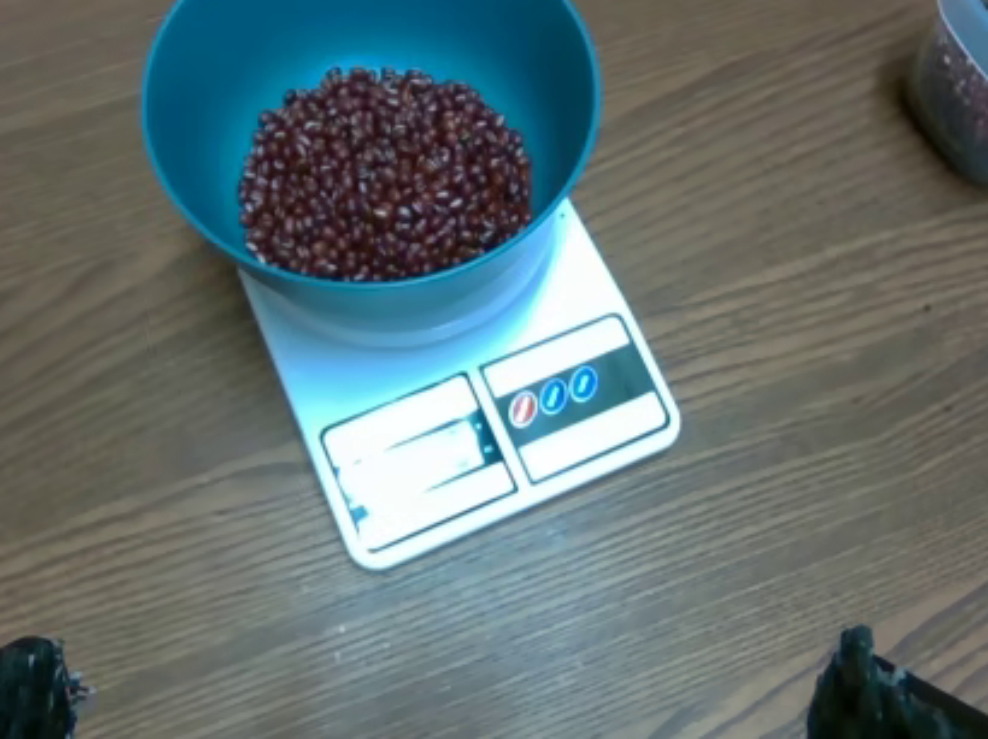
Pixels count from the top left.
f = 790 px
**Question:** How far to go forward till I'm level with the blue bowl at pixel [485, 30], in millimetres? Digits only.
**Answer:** 300

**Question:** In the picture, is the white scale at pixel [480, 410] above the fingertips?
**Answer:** yes

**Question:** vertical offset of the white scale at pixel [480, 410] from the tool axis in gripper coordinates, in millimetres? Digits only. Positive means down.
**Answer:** 74

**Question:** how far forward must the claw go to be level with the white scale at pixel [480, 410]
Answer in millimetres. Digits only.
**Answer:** 226

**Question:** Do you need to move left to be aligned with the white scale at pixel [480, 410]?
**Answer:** no

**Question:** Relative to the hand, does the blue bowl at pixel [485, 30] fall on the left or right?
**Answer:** right

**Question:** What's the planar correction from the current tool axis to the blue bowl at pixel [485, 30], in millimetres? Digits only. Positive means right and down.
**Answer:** [14, -71]

